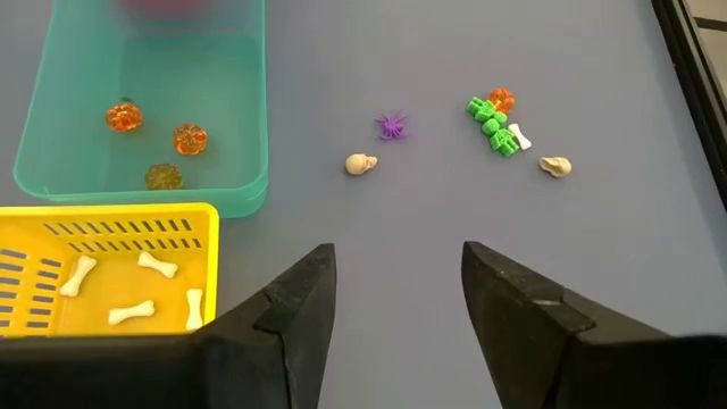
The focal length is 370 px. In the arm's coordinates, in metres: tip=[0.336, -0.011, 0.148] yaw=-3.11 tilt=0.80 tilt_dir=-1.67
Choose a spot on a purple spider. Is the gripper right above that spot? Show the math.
Purple spider: at (392, 124)
Going straight down, the gripper lands at: (346, 327)
Gap right in the picture ≈ 0.034 m
Gap up in the picture ≈ 0.158 m
Picture right, in the arm's axes = (cos(yaw), sin(yaw)) = (cos(-3.11), sin(-3.11)) = (-1.000, -0.032)
Picture up, in the arm's axes = (-sin(yaw), cos(yaw)) = (0.032, -1.000)
Move = gap right × picture right + gap up × picture up = 0.034 × (-1.000, -0.032) + 0.158 × (0.032, -1.000) = (-0.029, -0.159) m
New position = tip + move = (0.336, -0.011) + (-0.029, -0.159) = (0.307, -0.170) m
Length of the move = √((-0.029)² + (-0.159)²) = 0.162 m
Lined up (within 0.02 m)? 0.162 ≥ 0.02, so no
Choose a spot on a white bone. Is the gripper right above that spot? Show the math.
White bone: at (86, 263)
Going straight down, the gripper lands at: (346, 327)
Gap right in the picture ≈ -0.164 m
Gap up in the picture ≈ 0.033 m
Picture right, in the arm's axes = (cos(yaw), sin(yaw)) = (cos(-3.11), sin(-3.11)) = (-1.000, -0.032)
Picture up, in the arm's axes = (-sin(yaw), cos(yaw)) = (0.032, -1.000)
Move = gap right × picture right + gap up × picture up = -0.164 × (-1.000, -0.032) + 0.033 × (0.032, -1.000) = (0.165, -0.028) m
New position = tip + move = (0.336, -0.011) + (0.165, -0.028) = (0.501, -0.039) m
Length of the move = √(0.165² + (-0.028)²) = 0.167 m
Lined up (within 0.02 m)? 0.167 ≥ 0.02, so no
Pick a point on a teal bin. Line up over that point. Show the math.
Teal bin: at (173, 58)
Going straight down, the gripper lands at: (346, 327)
Gap right in the picture ≈ -0.149 m
Gap up in the picture ≈ 0.207 m
Picture right, in the arm's axes = (cos(yaw), sin(yaw)) = (cos(-3.11), sin(-3.11)) = (-1.000, -0.032)
Picture up, in the arm's axes = (-sin(yaw), cos(yaw)) = (0.032, -1.000)
Move = gap right × picture right + gap up × picture up = -0.149 × (-1.000, -0.032) + 0.207 × (0.032, -1.000) = (0.156, -0.202) m
New position = tip + move = (0.336, -0.011) + (0.156, -0.202) = (0.492, -0.213) m
Length of the move = √(0.156² + (-0.202)²) = 0.255 m
Lined up to begin with (within 0.02 m)? 0.255 ≥ 0.02, so no
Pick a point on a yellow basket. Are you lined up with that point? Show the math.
Yellow basket: at (49, 234)
Going straight down, the gripper lands at: (346, 327)
Gap right in the picture ≈ -0.173 m
Gap up in the picture ≈ 0.041 m
Picture right, in the arm's axes = (cos(yaw), sin(yaw)) = (cos(-3.11), sin(-3.11)) = (-1.000, -0.032)
Picture up, in the arm's axes = (-sin(yaw), cos(yaw)) = (0.032, -1.000)
Move = gap right × picture right + gap up × picture up = -0.173 × (-1.000, -0.032) + 0.041 × (0.032, -1.000) = (0.174, -0.035) m
New position = tip + move = (0.336, -0.011) + (0.174, -0.035) = (0.510, -0.046) m
Length of the move = √(0.174² + (-0.035)²) = 0.177 m
Lined up (within 0.02 m)? 0.177 ≥ 0.02, so no
